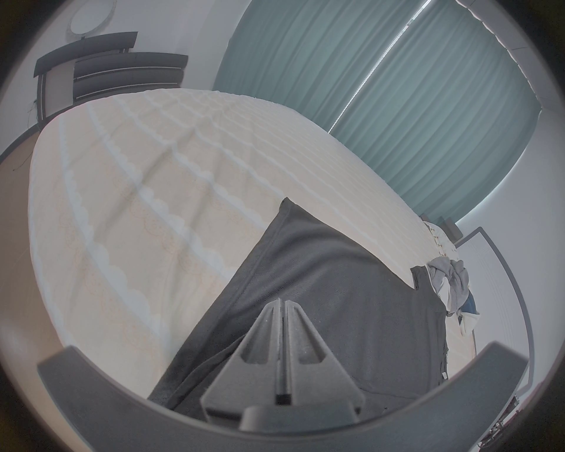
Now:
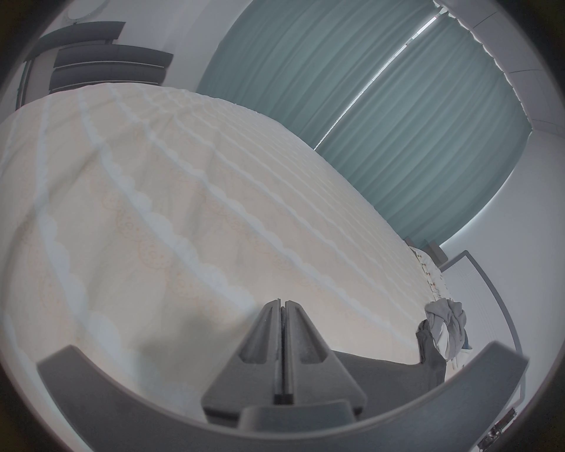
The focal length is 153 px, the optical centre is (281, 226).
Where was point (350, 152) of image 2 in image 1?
[363, 132]
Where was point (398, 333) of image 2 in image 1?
[387, 253]
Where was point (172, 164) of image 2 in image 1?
[235, 140]
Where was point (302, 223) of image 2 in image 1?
[310, 173]
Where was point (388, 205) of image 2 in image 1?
[402, 181]
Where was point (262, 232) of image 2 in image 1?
[286, 172]
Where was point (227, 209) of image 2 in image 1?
[267, 161]
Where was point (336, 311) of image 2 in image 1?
[330, 214]
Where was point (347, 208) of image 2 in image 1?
[351, 174]
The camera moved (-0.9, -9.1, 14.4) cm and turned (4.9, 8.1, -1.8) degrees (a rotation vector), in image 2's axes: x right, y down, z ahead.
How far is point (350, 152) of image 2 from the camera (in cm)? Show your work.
In image 1: (363, 132)
Lens distortion: too large to triangulate
Depth ≈ 122.2 cm
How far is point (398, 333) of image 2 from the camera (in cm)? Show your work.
In image 1: (387, 253)
Lens distortion: too large to triangulate
Depth ≈ 19.5 cm
